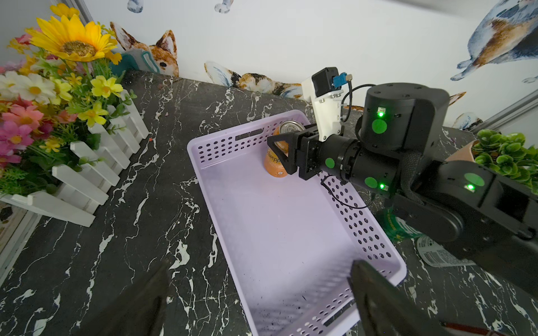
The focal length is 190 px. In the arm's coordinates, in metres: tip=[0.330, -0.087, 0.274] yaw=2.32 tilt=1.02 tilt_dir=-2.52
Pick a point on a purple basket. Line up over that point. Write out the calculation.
Purple basket: pixel (294, 239)
Spot straight below the gripper: (235, 279)
Gap right in the image ≈ 0.115 m
Gap up in the image ≈ 0.064 m
Image right, in the arm's axes = (cos(yaw), sin(yaw)) = (cos(2.32), sin(2.32)) = (-0.681, 0.732)
Image up, in the arm's axes = (-sin(yaw), cos(yaw)) = (-0.732, -0.681)
Move = gap right × image right + gap up × image up = 0.115 × (-0.681, 0.732) + 0.064 × (-0.732, -0.681) = (-0.125, 0.041) m
Target = tip + move = (0.330, -0.087) + (-0.125, 0.041) = (0.205, -0.046) m
Distance to move = √((-0.125)² + 0.041²) = 0.132 m
Lined up to begin with (within 0.02 m)? 0.132 ≥ 0.02, so no
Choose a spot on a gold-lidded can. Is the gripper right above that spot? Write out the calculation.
Gold-lidded can: pixel (273, 166)
Spot straight below the gripper: (235, 279)
Gap right in the image ≈ 0.067 m
Gap up in the image ≈ 0.189 m
Image right, in the arm's axes = (cos(yaw), sin(yaw)) = (cos(2.32), sin(2.32)) = (-0.681, 0.732)
Image up, in the arm's axes = (-sin(yaw), cos(yaw)) = (-0.732, -0.681)
Move = gap right × image right + gap up × image up = 0.067 × (-0.681, 0.732) + 0.189 × (-0.732, -0.681) = (-0.184, -0.080) m
Target = tip + move = (0.330, -0.087) + (-0.184, -0.080) = (0.146, -0.167) m
Distance to move = √((-0.184)² + (-0.080)²) = 0.201 m
Lined up (within 0.02 m)? 0.201 ≥ 0.02, so no
